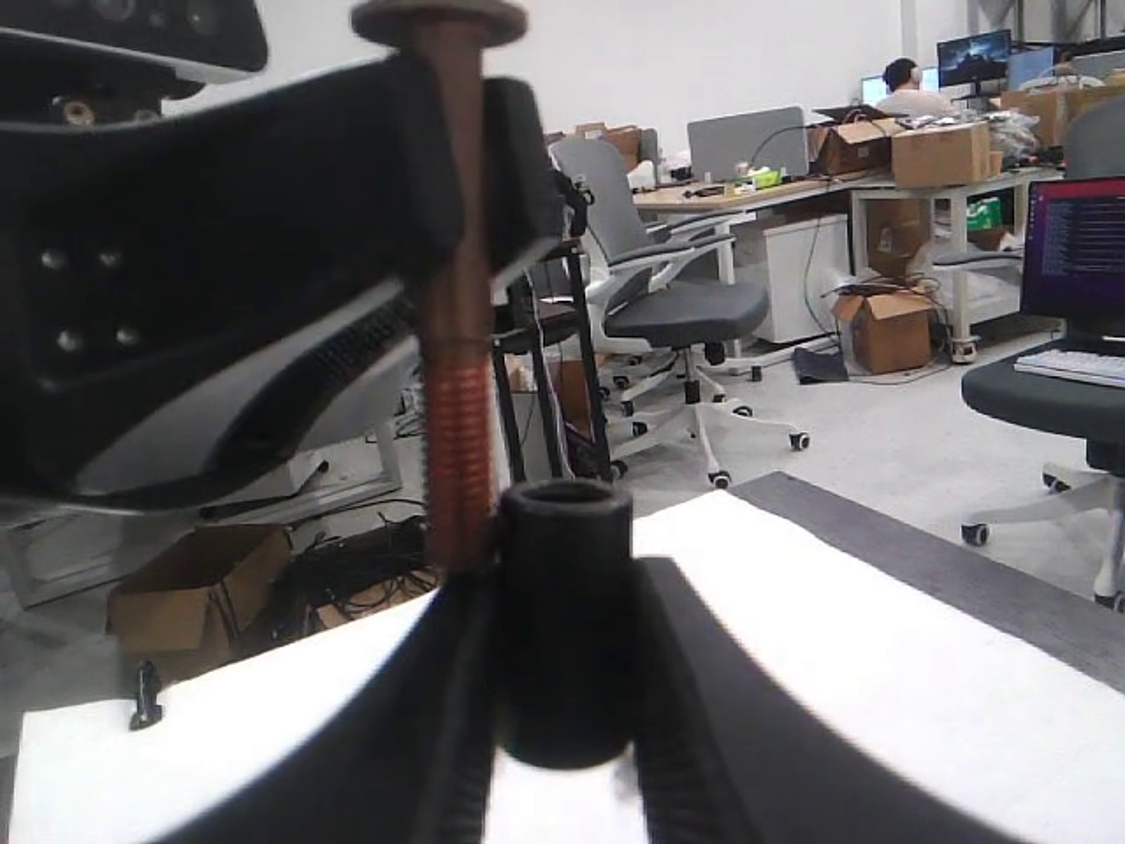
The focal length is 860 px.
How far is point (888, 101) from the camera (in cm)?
361.0
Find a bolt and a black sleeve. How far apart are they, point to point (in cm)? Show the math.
Bolt: pixel (459, 370), depth ≈ 10.3 cm
Black sleeve: pixel (563, 616), depth ≈ 10.5 cm
Offset across the image ≈ 3.2 cm
Depth offset = 10.5 − 10.3 = 0.2 cm
Total distance = √(offset across the image² + depth offset²) = √(3.2² + 0.2²) = 3.2 cm
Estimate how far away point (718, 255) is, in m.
3.385
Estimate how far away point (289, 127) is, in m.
0.108
